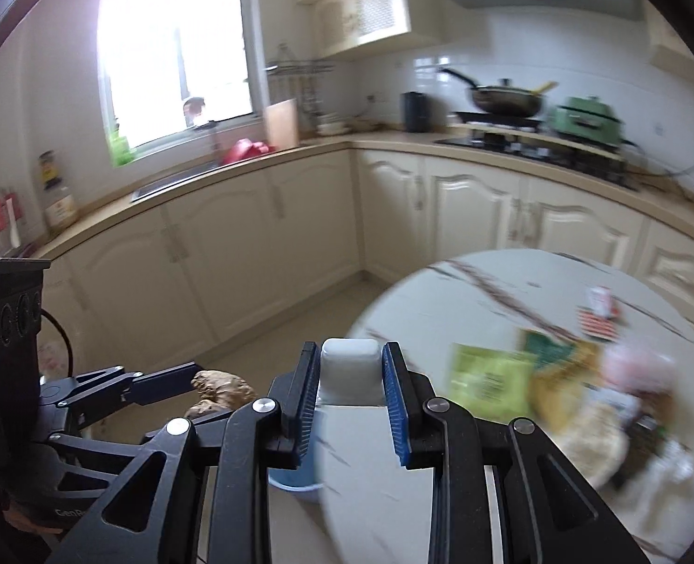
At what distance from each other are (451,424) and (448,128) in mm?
1628

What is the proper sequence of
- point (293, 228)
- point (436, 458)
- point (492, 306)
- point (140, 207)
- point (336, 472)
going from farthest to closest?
point (293, 228) > point (140, 207) > point (492, 306) > point (336, 472) > point (436, 458)

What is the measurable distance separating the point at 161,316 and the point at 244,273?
0.39m

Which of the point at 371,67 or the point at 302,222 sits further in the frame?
the point at 371,67

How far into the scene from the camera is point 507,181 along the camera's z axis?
73.2 centimetres

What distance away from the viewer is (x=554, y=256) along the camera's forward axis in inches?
15.25

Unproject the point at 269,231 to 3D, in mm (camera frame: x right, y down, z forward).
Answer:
(-317, -207, 1136)

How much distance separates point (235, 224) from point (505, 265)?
94.5 centimetres

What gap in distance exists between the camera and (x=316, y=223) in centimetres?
126.7

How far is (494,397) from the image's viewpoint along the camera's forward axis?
0.20 m

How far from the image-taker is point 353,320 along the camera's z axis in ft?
4.37

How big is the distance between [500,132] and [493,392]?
0.92 metres

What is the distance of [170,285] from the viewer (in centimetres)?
94.3

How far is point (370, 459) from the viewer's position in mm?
189

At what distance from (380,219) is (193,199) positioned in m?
0.81

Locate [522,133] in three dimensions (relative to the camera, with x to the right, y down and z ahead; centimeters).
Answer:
(56.9, -47.8, 71.3)

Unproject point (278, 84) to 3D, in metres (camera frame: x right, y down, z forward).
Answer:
(-0.402, -1.154, 1.368)

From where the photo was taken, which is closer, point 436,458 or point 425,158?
point 436,458

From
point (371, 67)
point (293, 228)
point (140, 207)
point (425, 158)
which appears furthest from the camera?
point (371, 67)

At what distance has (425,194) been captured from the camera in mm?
1018

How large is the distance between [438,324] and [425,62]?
1594 millimetres

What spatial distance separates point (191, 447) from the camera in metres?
0.06

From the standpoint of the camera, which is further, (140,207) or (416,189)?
(416,189)
